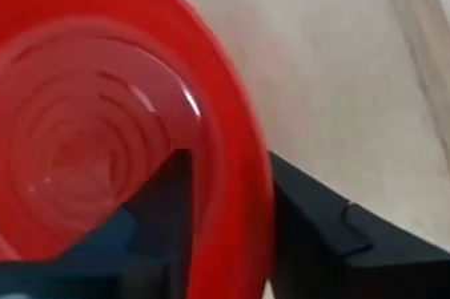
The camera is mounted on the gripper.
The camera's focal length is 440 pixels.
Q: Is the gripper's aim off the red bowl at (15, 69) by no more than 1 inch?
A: no
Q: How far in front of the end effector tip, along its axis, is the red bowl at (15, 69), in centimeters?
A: 3.2
